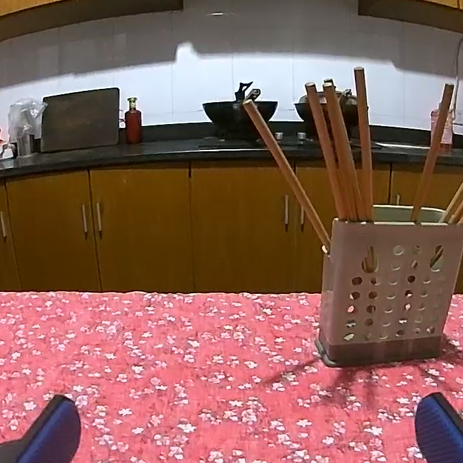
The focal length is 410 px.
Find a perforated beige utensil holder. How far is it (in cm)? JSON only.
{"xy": [392, 271], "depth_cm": 35.6}
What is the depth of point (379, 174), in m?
1.485
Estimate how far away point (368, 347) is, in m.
0.389
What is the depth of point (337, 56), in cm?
181.6
